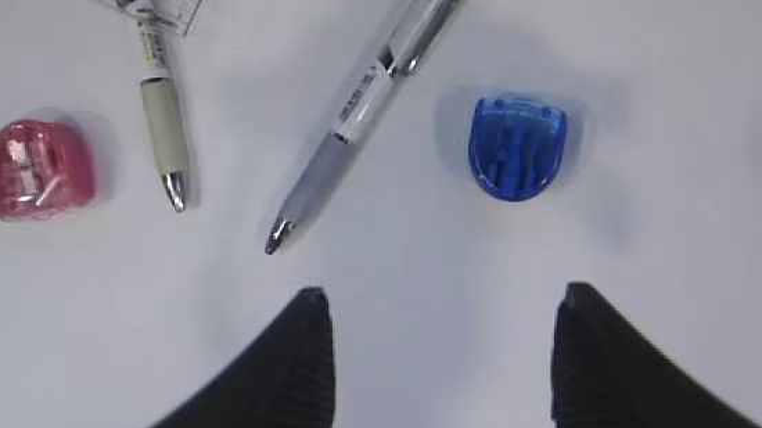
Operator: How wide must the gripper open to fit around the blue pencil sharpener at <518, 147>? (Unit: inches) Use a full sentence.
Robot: The blue pencil sharpener at <518, 147> is roughly 1.4 inches across.
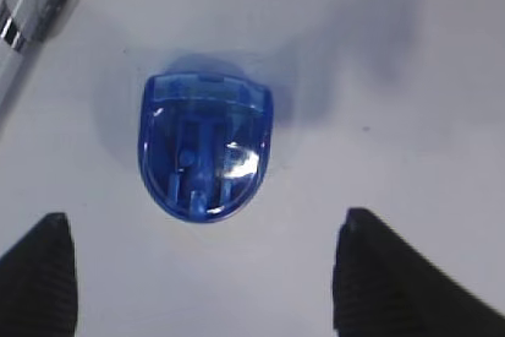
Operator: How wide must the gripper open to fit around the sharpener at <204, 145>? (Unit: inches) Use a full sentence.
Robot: The sharpener at <204, 145> is roughly 1.4 inches across.
